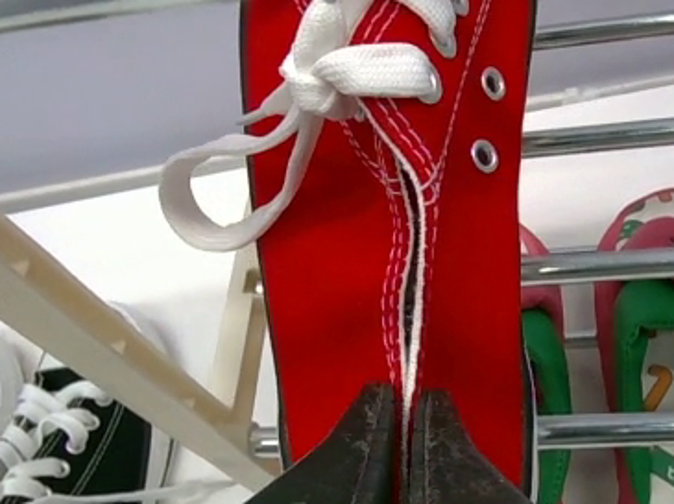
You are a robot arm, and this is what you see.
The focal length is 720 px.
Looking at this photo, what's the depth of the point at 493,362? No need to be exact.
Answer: 15 centimetres.
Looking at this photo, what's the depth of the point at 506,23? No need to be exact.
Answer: 17 centimetres.
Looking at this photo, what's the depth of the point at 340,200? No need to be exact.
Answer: 16 centimetres.
